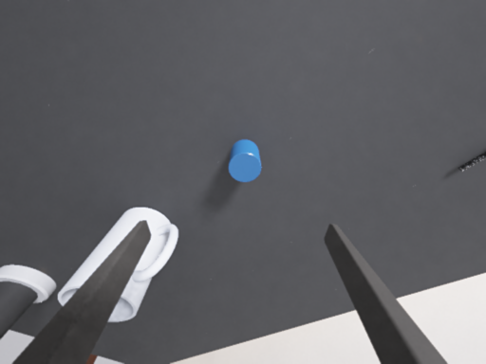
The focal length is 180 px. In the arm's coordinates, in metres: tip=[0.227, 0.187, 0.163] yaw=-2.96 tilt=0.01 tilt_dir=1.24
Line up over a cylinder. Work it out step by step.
Cylinder: at (244, 161)
Spot straight below the gripper: (240, 156)
Offset right in the picture ≈ 0.003 m
Offset up in the picture ≈ -0.006 m
Picture right, in the arm's axes = (cos(yaw), sin(yaw)) = (cos(-2.96), sin(-2.96)) = (-0.984, -0.181)
Picture up, in the arm's axes = (-sin(yaw), cos(yaw)) = (0.181, -0.984)
Move = offset right * picture right + offset up * picture up = 0.003 * (-0.984, -0.181) + (-0.006) * (0.181, -0.984) = (-0.004, 0.005) m
Target = tip + move = (0.227, 0.187) + (-0.004, 0.005) = (0.223, 0.192) m
Distance to move = sqrt((-0.004)^2 + 0.005^2) = 0.006 m
Lined up to begin with (within 0.02 m)? 0.006 < 0.02, so yes
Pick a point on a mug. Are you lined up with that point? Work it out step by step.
Mug: at (149, 256)
Spot straight below the gripper: (240, 156)
Offset right in the picture ≈ -0.100 m
Offset up in the picture ≈ -0.115 m
Picture right, in the arm's axes = (cos(yaw), sin(yaw)) = (cos(-2.96), sin(-2.96)) = (-0.984, -0.181)
Picture up, in the arm's axes = (-sin(yaw), cos(yaw)) = (0.181, -0.984)
Move = offset right * picture right + offset up * picture up = -0.100 * (-0.984, -0.181) + (-0.115) * (0.181, -0.984) = (0.078, 0.131) m
Target = tip + move = (0.227, 0.187) + (0.078, 0.131) = (0.305, 0.318) m
Distance to move = sqrt(0.078^2 + 0.131^2) = 0.152 m
Lined up (within 0.02 m)? 0.152 >= 0.02, so no
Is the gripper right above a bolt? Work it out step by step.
Bolt: at (473, 162)
Spot straight below the gripper: (240, 156)
Offset right in the picture ≈ 0.254 m
Offset up in the picture ≈ -0.013 m
Picture right, in the arm's axes = (cos(yaw), sin(yaw)) = (cos(-2.96), sin(-2.96)) = (-0.984, -0.181)
Picture up, in the arm's axes = (-sin(yaw), cos(yaw)) = (0.181, -0.984)
Move = offset right * picture right + offset up * picture up = 0.254 * (-0.984, -0.181) + (-0.013) * (0.181, -0.984) = (-0.252, -0.033) m
Target = tip + move = (0.227, 0.187) + (-0.252, -0.033) = (-0.025, 0.154) m
Distance to move = sqrt((-0.252)^2 + (-0.033)^2) = 0.254 m
Lined up (within 0.02 m)? 0.254 >= 0.02, so no
